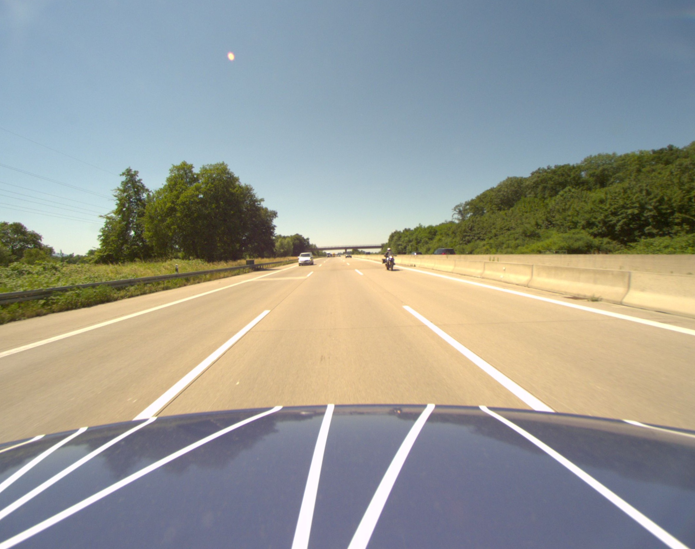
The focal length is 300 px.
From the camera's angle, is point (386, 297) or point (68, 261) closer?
point (386, 297)

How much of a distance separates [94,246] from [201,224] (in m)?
23.3

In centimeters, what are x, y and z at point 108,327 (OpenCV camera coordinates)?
(-607, 133, 726)

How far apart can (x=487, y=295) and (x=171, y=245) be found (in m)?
37.5

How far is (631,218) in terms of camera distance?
4013cm

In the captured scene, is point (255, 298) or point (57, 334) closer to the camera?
point (57, 334)

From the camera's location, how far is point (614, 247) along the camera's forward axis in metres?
40.7

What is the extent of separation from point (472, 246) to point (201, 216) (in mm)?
55590

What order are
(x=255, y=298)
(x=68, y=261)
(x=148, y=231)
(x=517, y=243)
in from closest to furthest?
1. (x=255, y=298)
2. (x=68, y=261)
3. (x=148, y=231)
4. (x=517, y=243)

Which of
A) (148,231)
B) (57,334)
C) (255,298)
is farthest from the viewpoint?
(148,231)

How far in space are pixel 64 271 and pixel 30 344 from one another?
10586 mm

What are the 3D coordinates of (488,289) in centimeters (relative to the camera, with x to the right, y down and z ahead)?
(540, 54, 1184)

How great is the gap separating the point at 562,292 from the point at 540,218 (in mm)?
52985

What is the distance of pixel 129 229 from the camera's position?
3997cm

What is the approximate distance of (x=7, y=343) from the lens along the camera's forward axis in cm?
603

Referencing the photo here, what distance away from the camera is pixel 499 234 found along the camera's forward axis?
64.5 m

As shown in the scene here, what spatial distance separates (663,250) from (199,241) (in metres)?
45.6

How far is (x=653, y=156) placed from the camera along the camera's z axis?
78.3 m

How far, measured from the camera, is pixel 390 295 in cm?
1106

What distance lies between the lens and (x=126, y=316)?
28.6ft

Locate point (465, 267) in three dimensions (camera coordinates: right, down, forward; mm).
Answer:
(6443, -410, 16801)

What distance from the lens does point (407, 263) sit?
29.9 m

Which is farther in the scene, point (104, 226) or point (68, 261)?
point (104, 226)
